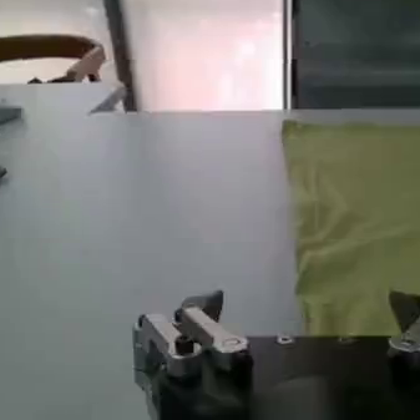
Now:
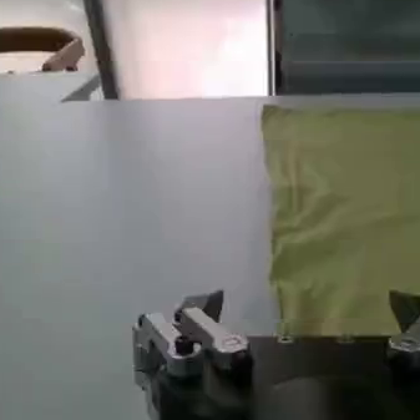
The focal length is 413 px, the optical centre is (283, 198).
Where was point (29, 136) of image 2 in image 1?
[63, 148]
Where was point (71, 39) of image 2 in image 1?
[93, 46]
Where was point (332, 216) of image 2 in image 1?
[351, 232]
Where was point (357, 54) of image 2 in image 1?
[372, 65]
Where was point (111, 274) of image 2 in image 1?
[149, 284]
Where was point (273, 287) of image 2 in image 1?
[299, 301]
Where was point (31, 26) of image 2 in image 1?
[55, 34]
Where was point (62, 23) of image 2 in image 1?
[85, 31]
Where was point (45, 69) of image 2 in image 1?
[69, 77]
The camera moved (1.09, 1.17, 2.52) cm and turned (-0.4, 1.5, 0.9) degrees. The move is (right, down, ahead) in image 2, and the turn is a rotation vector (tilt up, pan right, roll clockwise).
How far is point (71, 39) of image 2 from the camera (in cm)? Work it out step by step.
Same point in image 1: (93, 46)
Lens distortion: small
With the camera's turn undone = (93, 46) rotated by (0.4, -1.5, -0.9) degrees = (77, 44)
Shift in x = 77 - 71 = 6 px, too small to triangulate
Estimated depth ≈ 151.1 cm
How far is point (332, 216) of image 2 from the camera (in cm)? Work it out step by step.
Same point in image 1: (351, 232)
Lens distortion: small
With the camera's turn undone = (351, 232) rotated by (0.4, -1.5, -0.9) degrees = (340, 228)
Shift in y = 228 - 216 = 12 px
Pixels from centre = 228 - 198 = 30 px
Depth = (focal length × move down - pixels from centre × move ahead) / shift = (413 × 1.17 - 30 × 2.52) / 12 = (483.21 - 75.6) / 12 = 407.61 / 12 = 34.0 cm
